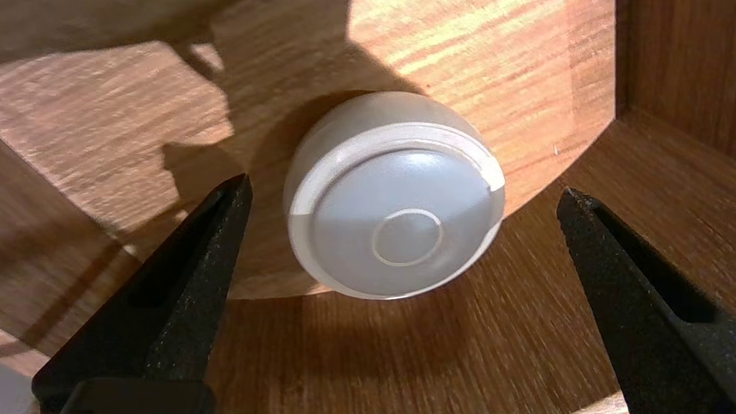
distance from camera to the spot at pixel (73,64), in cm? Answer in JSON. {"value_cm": 14.9}
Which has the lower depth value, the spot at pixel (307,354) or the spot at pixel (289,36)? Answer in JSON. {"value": "spot at pixel (289,36)"}
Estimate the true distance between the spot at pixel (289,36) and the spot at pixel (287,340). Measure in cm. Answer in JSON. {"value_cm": 14.7}
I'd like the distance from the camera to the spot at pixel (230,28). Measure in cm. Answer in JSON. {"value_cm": 15.1}
